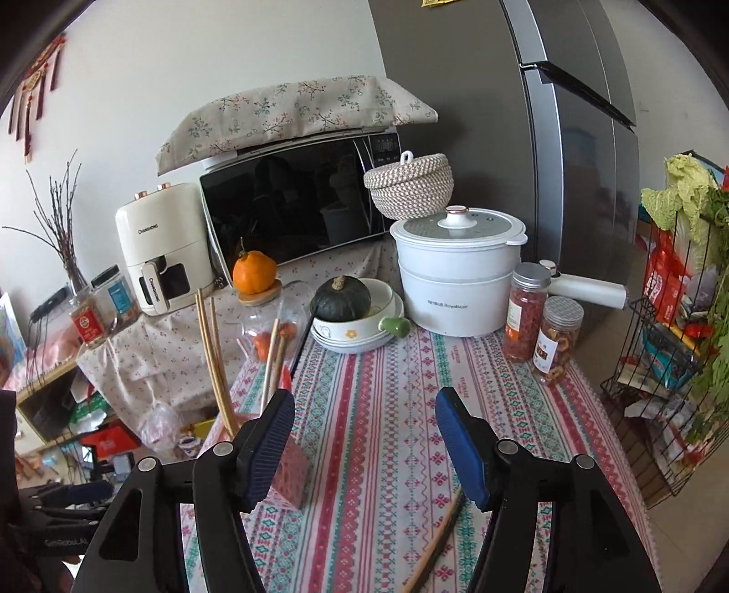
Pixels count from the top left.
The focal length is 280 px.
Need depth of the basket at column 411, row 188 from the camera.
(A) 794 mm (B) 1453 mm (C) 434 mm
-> (C) 434 mm
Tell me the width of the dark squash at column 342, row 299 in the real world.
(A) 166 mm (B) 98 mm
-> (B) 98 mm
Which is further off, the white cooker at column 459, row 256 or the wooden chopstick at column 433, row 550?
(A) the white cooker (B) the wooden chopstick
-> (A) the white cooker
